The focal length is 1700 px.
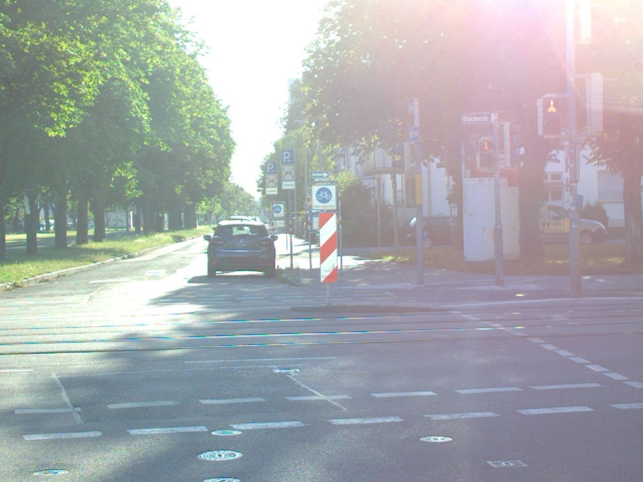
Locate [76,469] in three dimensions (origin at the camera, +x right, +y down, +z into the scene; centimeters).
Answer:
(-148, 137, 1025)

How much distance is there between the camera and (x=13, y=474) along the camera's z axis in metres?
10.3

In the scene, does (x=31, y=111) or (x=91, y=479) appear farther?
(x=31, y=111)

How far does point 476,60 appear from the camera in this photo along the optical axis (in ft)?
122

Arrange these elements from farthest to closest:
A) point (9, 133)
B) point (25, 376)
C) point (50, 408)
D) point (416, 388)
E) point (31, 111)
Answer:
point (9, 133)
point (31, 111)
point (25, 376)
point (416, 388)
point (50, 408)

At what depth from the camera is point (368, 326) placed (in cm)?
2074

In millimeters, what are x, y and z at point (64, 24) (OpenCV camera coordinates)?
(-6773, -5681, 44913)

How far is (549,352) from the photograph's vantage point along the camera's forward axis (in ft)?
54.8

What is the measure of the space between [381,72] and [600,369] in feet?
97.9

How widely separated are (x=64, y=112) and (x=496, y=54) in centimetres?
2165

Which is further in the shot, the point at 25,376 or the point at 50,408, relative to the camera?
the point at 25,376

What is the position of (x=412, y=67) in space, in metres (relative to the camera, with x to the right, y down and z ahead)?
(2.46, -4.63, 45.86)

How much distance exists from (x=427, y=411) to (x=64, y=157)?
2228 inches

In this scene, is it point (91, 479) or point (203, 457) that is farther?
point (203, 457)

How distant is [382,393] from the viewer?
45.6ft

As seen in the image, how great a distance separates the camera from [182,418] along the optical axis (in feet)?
40.9

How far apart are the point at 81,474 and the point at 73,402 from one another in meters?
3.59

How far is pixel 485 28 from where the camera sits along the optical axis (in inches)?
1477

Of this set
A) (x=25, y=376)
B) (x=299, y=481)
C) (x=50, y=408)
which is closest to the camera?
(x=299, y=481)

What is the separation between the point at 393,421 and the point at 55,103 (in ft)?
155

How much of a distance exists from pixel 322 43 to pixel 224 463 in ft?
156

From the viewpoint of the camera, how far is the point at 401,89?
45224 millimetres

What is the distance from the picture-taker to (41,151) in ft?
219
